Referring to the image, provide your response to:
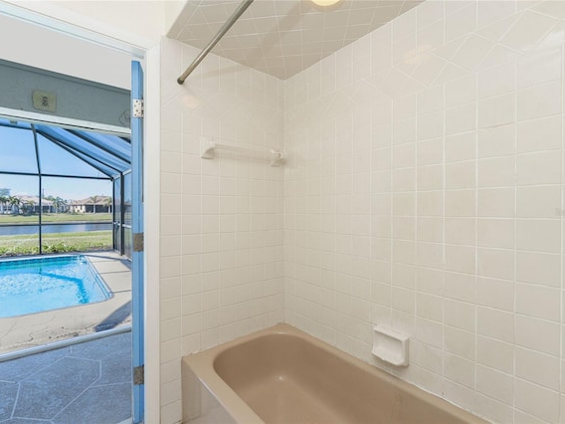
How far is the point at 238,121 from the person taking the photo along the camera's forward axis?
168cm

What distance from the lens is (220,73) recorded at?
1.59 m

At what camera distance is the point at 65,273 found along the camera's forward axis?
209 inches

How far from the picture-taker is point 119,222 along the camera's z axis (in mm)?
6272

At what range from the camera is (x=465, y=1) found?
1.07 m

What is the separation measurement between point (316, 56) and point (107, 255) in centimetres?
705

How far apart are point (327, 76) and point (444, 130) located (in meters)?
0.79

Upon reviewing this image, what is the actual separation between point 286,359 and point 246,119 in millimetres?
1584

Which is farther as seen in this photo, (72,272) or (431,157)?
(72,272)

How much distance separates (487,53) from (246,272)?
1.57 metres

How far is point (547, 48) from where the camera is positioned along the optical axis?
90 centimetres

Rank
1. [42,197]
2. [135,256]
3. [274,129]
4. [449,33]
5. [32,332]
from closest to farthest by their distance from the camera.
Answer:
[449,33], [135,256], [274,129], [32,332], [42,197]

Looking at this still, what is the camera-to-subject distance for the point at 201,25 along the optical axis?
130 cm

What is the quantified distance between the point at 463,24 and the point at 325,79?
71 cm

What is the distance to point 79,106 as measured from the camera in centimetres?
226

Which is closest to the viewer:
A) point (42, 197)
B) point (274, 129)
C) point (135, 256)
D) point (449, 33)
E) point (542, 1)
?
point (542, 1)

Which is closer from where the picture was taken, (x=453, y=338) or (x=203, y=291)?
(x=453, y=338)

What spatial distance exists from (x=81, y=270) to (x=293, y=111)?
19.9 ft

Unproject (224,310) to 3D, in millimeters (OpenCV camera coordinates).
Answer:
(-361, 601, 1609)

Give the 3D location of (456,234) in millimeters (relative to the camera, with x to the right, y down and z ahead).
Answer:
(702, 91, 1103)

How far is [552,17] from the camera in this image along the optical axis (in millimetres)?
888

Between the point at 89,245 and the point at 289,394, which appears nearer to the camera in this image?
the point at 289,394

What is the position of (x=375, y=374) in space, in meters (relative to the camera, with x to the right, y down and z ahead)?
(0.46, 0.81, 1.33)
